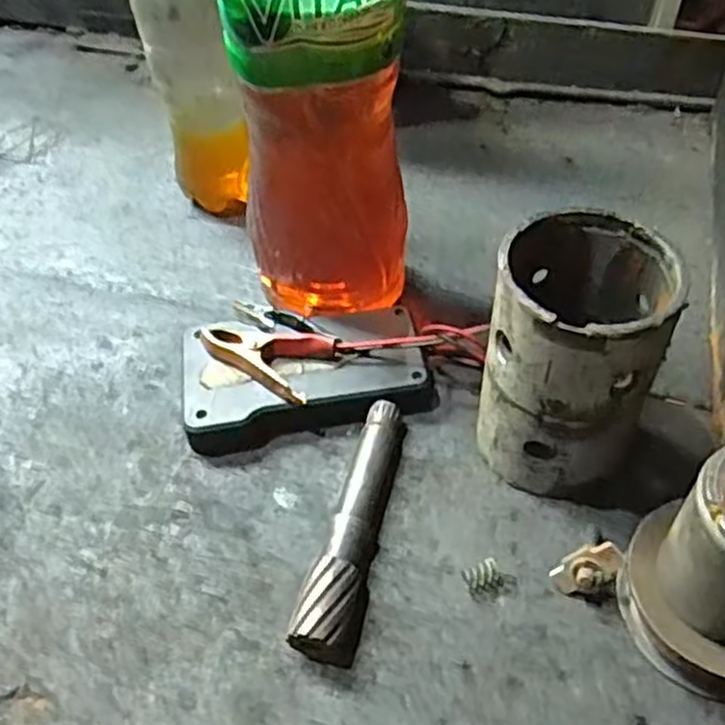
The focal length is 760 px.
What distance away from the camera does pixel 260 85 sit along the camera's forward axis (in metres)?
0.316

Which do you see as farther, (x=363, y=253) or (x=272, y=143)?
(x=363, y=253)

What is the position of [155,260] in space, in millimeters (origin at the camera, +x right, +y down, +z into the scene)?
(-127, -62, 466)

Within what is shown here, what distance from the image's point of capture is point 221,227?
48.7 centimetres

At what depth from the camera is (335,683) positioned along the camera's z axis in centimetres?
29.0

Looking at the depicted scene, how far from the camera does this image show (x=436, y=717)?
280mm

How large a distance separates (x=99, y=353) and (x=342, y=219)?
0.152 meters

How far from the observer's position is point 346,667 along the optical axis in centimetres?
29.3

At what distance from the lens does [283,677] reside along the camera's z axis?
0.292 metres

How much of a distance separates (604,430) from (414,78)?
1.252 feet

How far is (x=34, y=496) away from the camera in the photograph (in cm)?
35.3

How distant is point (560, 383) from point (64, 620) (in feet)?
0.729

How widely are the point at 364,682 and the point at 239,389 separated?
0.469ft

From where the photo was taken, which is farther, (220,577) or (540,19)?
(540,19)

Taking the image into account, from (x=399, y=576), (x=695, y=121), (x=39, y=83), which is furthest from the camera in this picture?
(x=39, y=83)

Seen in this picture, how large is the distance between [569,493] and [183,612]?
0.171 metres

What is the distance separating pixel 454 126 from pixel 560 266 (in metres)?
0.276

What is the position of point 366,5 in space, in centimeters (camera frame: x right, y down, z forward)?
(0.2, -13.6, 29.0)

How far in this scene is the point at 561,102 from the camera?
57.6 cm

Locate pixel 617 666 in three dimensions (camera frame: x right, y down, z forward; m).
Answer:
(0.097, 0.115, 0.288)

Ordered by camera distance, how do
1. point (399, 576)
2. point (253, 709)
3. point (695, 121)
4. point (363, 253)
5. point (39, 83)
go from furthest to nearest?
point (39, 83) → point (695, 121) → point (363, 253) → point (399, 576) → point (253, 709)

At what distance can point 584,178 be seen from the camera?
1.663ft

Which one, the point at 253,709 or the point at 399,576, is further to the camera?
the point at 399,576
